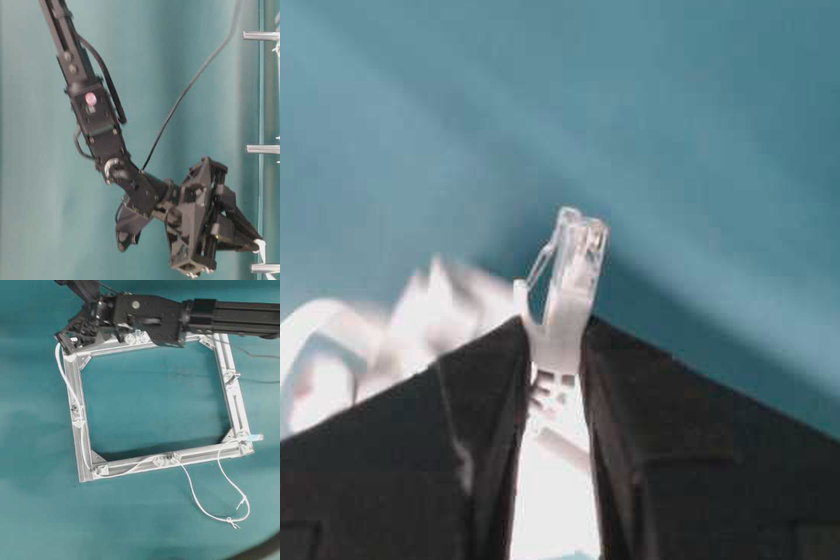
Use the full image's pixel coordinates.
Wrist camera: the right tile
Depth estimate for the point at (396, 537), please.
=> 75 mm
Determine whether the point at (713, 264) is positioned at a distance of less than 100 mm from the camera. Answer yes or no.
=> No
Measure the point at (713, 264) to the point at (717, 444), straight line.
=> 139 mm
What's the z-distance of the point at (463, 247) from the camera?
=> 240 mm
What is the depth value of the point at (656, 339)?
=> 229 mm
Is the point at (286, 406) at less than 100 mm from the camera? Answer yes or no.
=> No
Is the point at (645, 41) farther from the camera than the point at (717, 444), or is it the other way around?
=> The point at (645, 41)
